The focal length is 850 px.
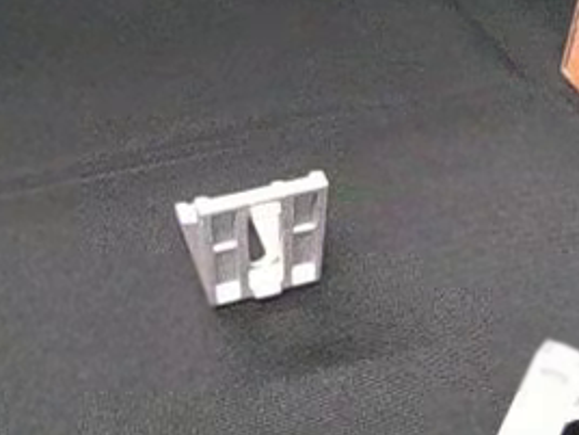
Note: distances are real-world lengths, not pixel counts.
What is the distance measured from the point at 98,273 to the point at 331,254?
0.072 m

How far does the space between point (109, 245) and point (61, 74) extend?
94 mm

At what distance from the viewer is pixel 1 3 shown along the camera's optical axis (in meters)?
0.358

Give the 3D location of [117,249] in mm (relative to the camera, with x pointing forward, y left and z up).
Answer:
(263, 54, -10)

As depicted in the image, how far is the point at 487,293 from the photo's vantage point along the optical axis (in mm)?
255

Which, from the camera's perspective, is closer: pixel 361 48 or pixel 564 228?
pixel 564 228

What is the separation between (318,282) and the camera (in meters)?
0.256

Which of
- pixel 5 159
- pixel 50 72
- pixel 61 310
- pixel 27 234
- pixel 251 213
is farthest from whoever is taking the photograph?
pixel 50 72

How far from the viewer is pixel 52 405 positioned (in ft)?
0.735

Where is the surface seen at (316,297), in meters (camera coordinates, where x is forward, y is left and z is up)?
(0.252, -0.007, -0.024)

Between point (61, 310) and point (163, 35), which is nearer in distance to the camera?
point (61, 310)

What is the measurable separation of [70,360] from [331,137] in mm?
122

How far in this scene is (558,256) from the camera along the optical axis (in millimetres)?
265

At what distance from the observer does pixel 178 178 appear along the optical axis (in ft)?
0.937

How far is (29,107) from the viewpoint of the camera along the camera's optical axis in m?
0.311

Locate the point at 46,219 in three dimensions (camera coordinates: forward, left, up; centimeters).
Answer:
(27.1, 7.9, -0.1)

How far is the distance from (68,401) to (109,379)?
0.012m

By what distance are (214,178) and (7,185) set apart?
0.232 feet

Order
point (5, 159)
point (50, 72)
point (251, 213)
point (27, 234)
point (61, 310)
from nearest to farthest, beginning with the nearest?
point (251, 213) < point (61, 310) < point (27, 234) < point (5, 159) < point (50, 72)

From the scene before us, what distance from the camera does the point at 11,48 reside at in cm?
33.6

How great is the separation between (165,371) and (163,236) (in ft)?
0.165

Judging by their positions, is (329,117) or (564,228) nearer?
(564,228)

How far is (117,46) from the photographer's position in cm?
33.8
